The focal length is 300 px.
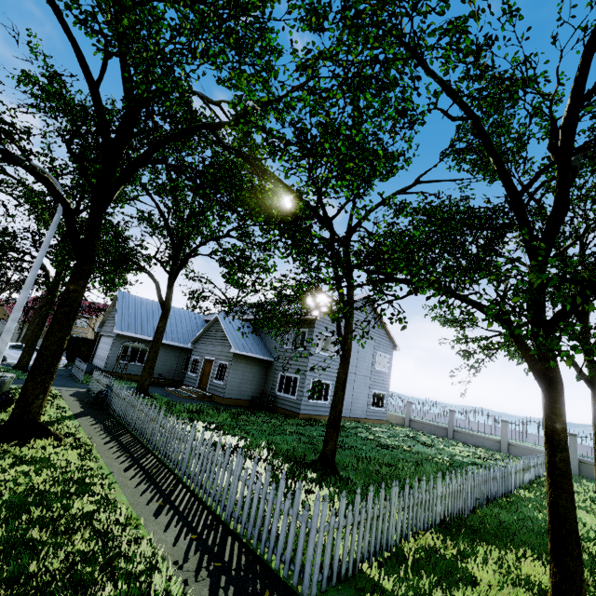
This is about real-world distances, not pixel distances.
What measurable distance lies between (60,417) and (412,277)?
1203 centimetres

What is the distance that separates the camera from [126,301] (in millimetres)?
24391

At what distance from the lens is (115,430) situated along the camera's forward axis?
30.5 feet

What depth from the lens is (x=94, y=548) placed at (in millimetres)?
3990

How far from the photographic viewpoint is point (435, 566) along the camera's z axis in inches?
198

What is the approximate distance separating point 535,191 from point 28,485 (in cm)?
1149

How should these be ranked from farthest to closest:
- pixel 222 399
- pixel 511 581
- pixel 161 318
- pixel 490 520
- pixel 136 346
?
pixel 136 346 → pixel 222 399 → pixel 161 318 → pixel 490 520 → pixel 511 581

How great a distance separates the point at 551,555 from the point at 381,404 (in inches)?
789

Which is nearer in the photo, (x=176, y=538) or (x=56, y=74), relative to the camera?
(x=176, y=538)

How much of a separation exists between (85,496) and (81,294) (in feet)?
18.2

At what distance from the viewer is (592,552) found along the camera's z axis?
22.0 ft

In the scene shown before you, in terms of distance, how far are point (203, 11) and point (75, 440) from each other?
39.4 feet

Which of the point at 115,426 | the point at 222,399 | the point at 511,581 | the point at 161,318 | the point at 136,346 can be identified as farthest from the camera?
the point at 136,346

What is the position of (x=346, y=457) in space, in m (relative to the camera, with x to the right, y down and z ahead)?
(1.76, 5.74, 10.71)

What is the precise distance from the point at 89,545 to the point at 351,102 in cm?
782

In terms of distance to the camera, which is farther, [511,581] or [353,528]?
[511,581]

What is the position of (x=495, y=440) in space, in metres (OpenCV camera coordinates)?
(13.27, 9.52, 19.98)

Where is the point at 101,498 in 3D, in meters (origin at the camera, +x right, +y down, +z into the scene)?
(-3.45, 3.52, 5.23)

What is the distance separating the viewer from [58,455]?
6.59 meters

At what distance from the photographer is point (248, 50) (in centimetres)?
926

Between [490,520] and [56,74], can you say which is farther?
[56,74]

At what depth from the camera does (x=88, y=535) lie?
4172mm

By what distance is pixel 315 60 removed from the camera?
654 centimetres
